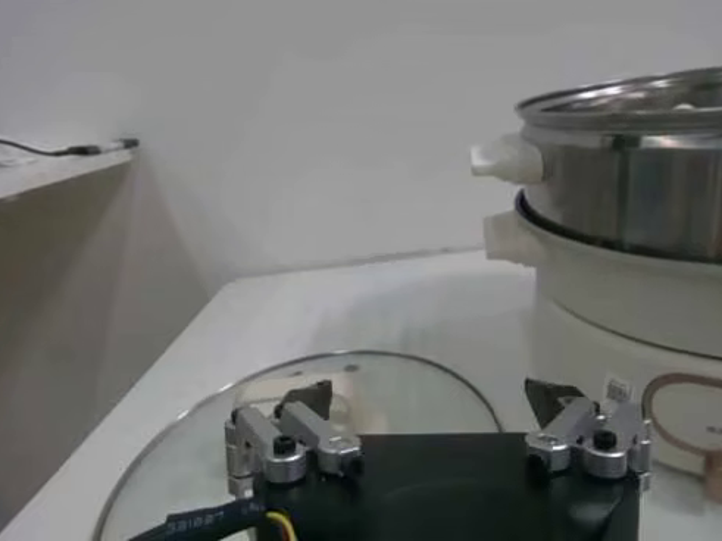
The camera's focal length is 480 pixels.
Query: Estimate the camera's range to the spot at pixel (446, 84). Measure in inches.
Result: 24.8
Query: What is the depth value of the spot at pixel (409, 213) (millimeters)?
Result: 699
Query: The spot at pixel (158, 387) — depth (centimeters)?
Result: 50.4
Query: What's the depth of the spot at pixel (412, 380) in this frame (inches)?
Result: 16.7
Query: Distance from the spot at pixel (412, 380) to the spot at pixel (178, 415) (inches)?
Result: 8.4
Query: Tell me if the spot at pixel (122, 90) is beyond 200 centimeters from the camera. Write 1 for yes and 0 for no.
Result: 0
